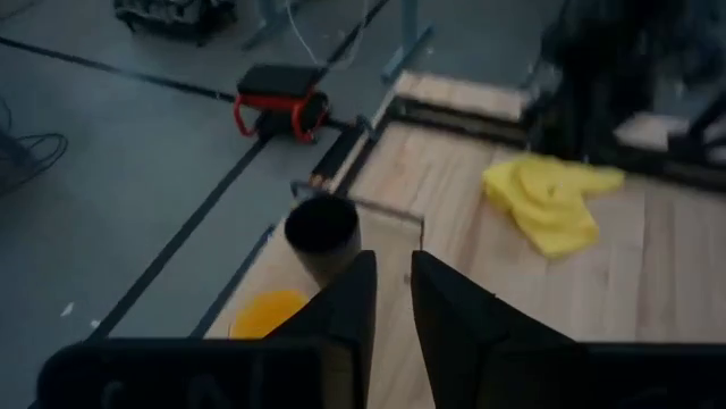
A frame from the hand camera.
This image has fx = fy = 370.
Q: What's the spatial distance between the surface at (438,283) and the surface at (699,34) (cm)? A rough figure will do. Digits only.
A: 39
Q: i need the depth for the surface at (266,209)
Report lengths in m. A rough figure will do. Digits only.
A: 1.90
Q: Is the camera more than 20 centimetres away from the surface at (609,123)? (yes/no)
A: Yes.
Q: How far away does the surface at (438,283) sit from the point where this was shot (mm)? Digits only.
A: 82
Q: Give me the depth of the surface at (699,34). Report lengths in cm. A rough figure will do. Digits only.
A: 31
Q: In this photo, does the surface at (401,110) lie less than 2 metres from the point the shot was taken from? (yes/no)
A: Yes.
